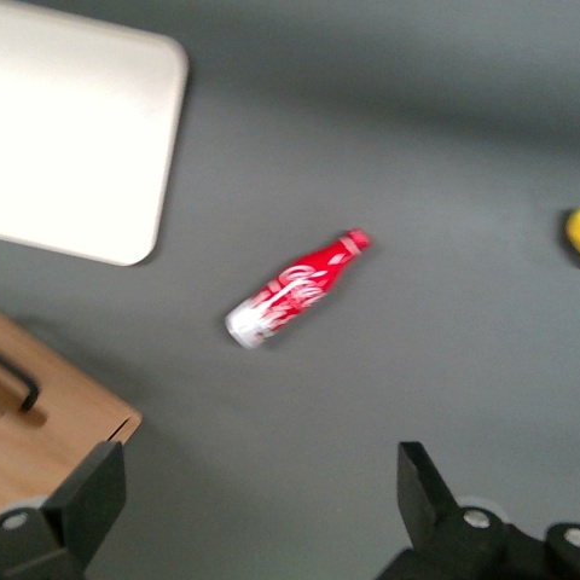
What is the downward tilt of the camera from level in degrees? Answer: roughly 80°
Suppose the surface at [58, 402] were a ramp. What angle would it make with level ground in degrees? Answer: roughly 87°
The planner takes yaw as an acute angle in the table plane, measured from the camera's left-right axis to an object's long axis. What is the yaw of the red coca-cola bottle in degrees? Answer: roughly 38°
